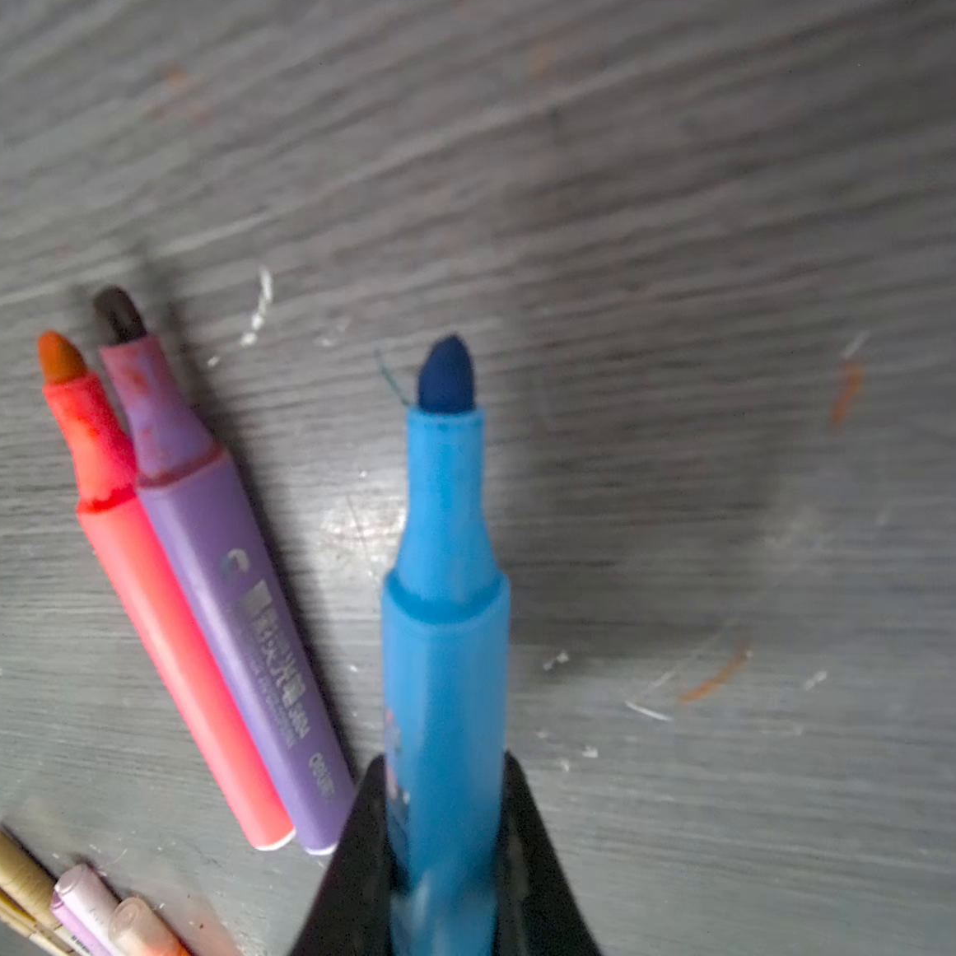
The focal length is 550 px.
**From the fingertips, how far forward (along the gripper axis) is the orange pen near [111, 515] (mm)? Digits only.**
17

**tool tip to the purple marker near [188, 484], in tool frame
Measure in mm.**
left 38; up 47; forward 14

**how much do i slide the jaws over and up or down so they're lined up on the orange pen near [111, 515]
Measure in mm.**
left 54; up 40

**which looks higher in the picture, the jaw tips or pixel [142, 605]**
pixel [142, 605]

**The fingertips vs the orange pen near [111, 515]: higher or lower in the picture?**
lower

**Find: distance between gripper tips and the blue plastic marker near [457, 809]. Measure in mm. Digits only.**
30

